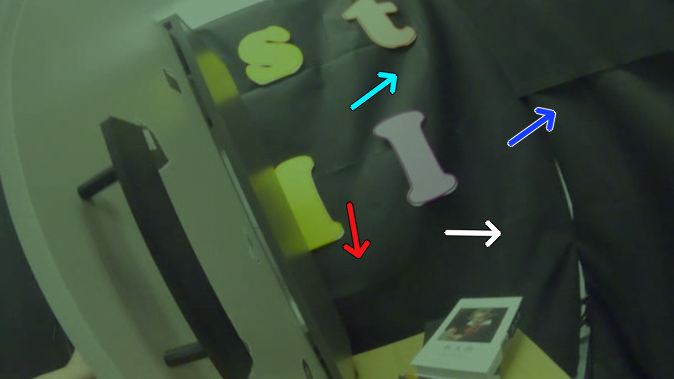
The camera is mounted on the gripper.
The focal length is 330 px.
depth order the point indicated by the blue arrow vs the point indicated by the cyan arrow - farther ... The point indicated by the cyan arrow
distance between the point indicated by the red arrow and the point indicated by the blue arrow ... 0.79 m
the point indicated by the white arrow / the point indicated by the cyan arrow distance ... 0.63 m
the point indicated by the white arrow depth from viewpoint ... 0.89 m
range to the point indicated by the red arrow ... 0.94 m
